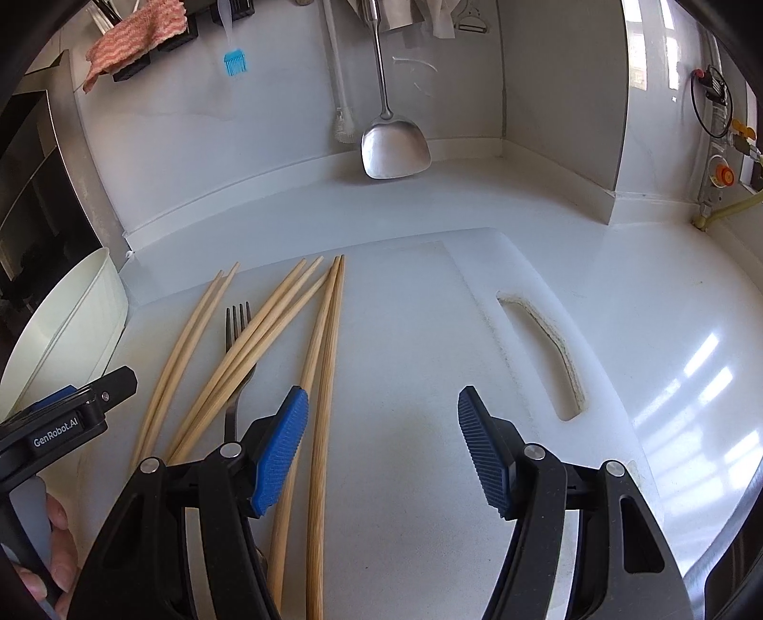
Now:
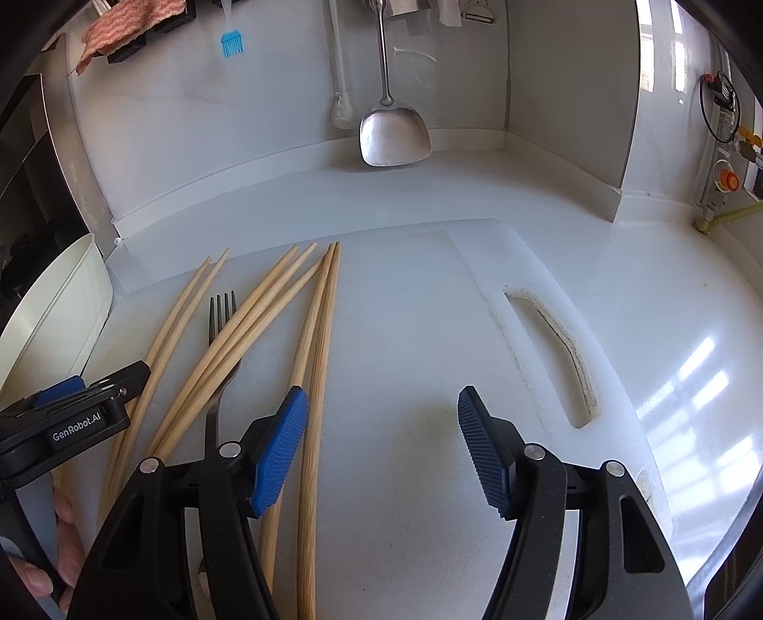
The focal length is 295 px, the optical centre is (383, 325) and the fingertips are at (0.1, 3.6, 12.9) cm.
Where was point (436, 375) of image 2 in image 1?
[435, 376]
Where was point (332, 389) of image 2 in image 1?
[339, 389]
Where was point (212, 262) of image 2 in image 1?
[224, 275]
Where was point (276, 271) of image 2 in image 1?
[287, 282]
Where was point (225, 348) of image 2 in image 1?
[242, 354]
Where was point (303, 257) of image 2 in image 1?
[311, 269]
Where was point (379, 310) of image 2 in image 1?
[382, 317]
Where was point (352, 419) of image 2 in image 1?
[357, 416]
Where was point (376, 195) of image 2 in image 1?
[379, 208]
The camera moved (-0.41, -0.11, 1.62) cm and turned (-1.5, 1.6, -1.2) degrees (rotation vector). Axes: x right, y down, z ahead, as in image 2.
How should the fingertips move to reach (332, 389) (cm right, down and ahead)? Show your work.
In image 1: (339, 389)
Lens distortion: too large to triangulate
Depth ≈ 13.7 cm
Right of the camera = (x - centre x) * depth / focal length = (332 - 383) * 13.7 / 295 = -2.4 cm
Down from the camera = (y - centre y) * depth / focal length = (389 - 325) * 13.7 / 295 = 3.0 cm
From the fingertips = (right, down, depth) - fingertips = (-2.4, 3.0, 13.7) - (0.1, 3.6, 12.9) = (-2.5, -0.6, 0.8) cm
Between the fingers? maybe
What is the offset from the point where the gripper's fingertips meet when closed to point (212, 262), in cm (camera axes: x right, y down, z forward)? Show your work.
In image 1: (224, 275)
Lens distortion: too large to triangulate
Depth ≈ 24.3 cm
Right of the camera ≈ -16.4 cm
Down from the camera ≈ -6.0 cm
From the fingertips = (right, down, depth) - fingertips = (-16.4, -6.0, 24.3) - (0.1, 3.6, 12.9) = (-16.5, -9.6, 11.4) cm
Between the fingers? no
